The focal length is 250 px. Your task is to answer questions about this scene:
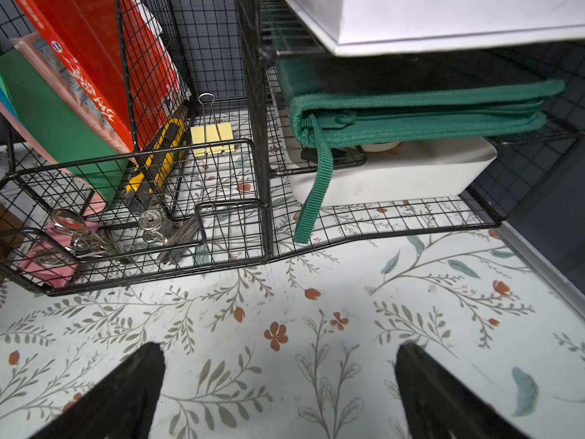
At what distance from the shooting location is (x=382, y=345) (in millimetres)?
174

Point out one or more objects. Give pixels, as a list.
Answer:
- black wire-grid organiser (155, 190)

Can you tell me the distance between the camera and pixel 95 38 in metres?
0.216

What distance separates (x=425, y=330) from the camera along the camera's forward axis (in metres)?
0.181

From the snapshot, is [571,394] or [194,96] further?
[194,96]

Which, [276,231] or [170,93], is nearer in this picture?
[276,231]

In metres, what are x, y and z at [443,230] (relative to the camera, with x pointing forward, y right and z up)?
(0.235, 0.139, -0.009)

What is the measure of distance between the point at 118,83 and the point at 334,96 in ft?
0.749

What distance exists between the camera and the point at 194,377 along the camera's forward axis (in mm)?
158

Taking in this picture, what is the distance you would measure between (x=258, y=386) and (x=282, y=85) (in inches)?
7.38

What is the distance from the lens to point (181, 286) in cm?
19.7

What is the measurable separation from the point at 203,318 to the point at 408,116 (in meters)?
0.192

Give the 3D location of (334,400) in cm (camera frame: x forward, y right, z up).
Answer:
(15.3, 2.5, -10.3)

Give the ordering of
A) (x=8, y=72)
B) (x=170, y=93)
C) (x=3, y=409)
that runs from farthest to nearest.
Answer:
(x=170, y=93) > (x=8, y=72) > (x=3, y=409)

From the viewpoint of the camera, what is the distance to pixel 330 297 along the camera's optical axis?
0.638 ft

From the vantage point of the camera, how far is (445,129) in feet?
0.516

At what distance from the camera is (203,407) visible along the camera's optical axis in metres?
0.148

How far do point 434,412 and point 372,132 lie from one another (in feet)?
0.427
